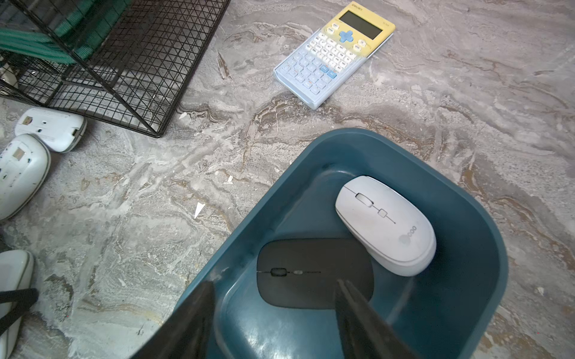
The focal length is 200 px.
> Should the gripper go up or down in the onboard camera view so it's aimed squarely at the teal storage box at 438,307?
down
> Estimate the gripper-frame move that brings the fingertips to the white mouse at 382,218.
right 0.101 m, down 0.031 m, forward 0.093 m
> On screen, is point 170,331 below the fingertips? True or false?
true
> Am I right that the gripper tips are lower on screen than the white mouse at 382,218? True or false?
true
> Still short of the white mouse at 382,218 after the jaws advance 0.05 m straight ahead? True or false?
true
